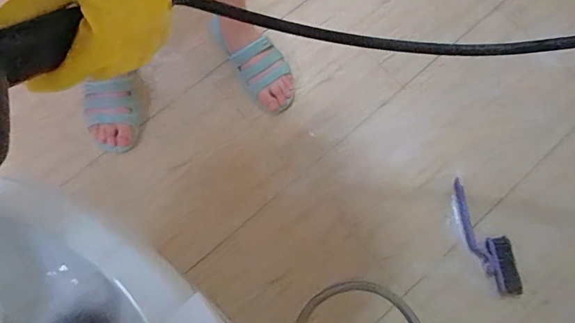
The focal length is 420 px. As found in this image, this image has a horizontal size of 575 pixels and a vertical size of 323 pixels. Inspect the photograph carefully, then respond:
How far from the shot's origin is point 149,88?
0.913m

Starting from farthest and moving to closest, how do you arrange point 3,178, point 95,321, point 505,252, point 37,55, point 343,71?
point 343,71
point 505,252
point 95,321
point 3,178
point 37,55

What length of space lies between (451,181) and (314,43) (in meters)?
0.399

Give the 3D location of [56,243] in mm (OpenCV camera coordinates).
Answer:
(-305, 108, 554)

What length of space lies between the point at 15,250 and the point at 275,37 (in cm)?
62.2

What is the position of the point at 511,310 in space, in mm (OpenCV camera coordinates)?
(402, 268, 755)

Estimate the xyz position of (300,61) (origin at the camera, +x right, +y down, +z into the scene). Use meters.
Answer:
(0.028, -0.216, 0.907)

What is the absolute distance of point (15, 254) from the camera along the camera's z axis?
0.522 meters

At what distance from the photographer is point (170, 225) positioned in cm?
90.9

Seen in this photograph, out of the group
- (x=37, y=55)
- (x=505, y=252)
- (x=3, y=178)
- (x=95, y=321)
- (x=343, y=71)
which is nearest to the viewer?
(x=37, y=55)

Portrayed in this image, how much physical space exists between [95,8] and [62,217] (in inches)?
9.09

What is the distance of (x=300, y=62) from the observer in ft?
2.977

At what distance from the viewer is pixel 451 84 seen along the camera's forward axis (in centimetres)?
86.1

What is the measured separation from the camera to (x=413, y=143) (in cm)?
87.1

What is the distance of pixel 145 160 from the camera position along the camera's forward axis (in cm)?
91.6

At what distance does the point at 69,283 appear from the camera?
548 mm

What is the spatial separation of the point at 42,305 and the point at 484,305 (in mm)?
714

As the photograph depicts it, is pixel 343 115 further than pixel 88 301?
Yes

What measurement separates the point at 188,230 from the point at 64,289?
377 millimetres

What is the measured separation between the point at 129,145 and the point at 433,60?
2.102 ft

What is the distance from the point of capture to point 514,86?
80.8cm

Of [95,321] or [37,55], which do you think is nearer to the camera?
[37,55]
